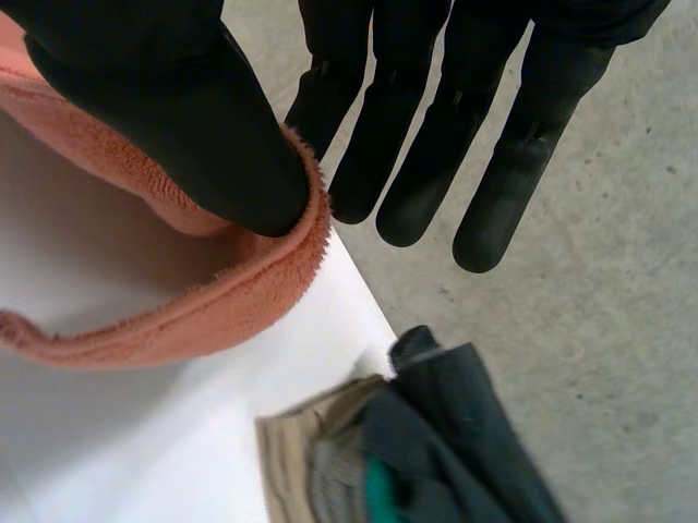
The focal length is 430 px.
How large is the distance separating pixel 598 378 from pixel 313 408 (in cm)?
46.0

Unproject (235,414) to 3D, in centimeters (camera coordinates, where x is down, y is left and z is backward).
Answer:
(13.0, 9.1, -35.6)

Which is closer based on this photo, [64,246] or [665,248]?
[64,246]

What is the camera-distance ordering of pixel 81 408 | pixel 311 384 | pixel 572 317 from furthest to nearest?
pixel 572 317
pixel 311 384
pixel 81 408

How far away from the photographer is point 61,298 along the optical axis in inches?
11.17

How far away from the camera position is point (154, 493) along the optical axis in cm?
27.3

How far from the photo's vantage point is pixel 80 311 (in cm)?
29.0

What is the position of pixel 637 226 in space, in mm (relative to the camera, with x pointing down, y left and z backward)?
(-43, -389, -567)

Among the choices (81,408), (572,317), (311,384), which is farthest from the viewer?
(572,317)

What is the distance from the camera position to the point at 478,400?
297 mm

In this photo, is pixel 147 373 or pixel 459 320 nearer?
pixel 147 373

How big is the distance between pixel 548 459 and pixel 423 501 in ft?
1.680

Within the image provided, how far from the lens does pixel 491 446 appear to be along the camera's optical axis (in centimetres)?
28.3

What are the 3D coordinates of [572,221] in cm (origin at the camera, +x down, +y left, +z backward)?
(-5.1, -31.6, -59.5)

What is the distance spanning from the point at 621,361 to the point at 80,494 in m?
0.655

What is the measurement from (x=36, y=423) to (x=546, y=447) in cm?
68.3

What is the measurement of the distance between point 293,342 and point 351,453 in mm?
169

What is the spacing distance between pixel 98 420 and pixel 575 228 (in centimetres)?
59.4

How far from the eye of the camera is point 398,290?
0.706m

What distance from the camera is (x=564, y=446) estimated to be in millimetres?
659

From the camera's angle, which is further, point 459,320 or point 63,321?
point 459,320

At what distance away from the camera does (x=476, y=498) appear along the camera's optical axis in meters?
0.268

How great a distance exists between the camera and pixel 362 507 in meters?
0.299
